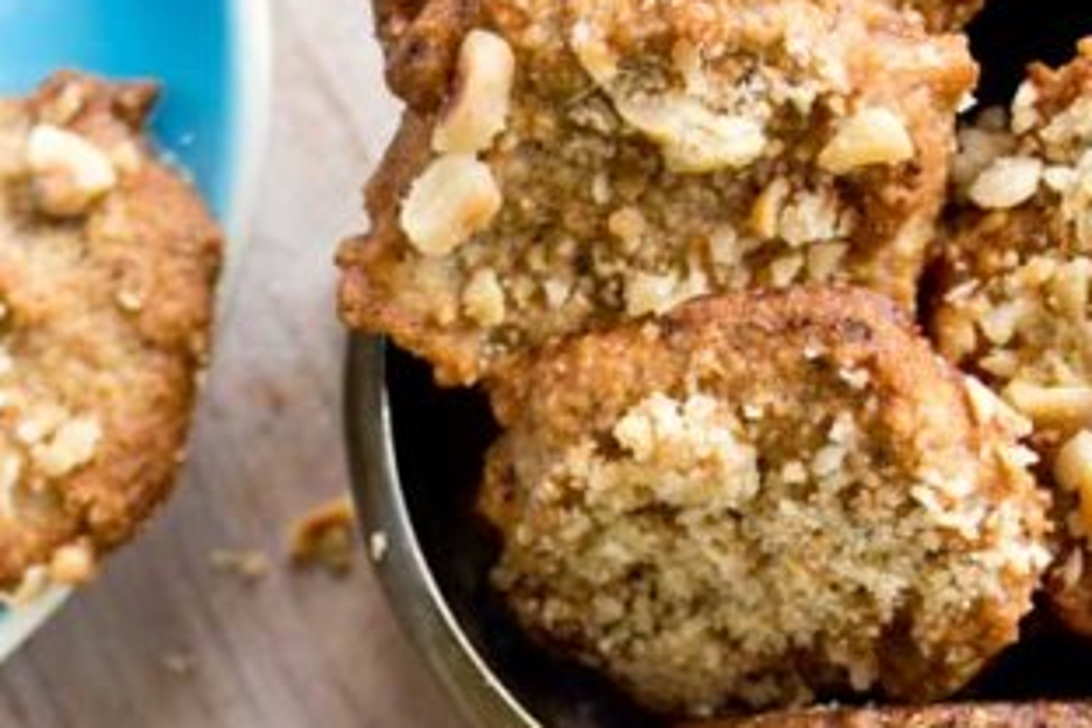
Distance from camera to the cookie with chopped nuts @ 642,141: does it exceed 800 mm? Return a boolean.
false
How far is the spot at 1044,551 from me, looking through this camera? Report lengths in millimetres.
about 346 mm
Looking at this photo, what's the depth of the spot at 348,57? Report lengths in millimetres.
about 402 mm
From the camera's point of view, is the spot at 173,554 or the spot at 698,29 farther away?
the spot at 173,554
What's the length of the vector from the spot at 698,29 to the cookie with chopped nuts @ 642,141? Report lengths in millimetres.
about 11 mm
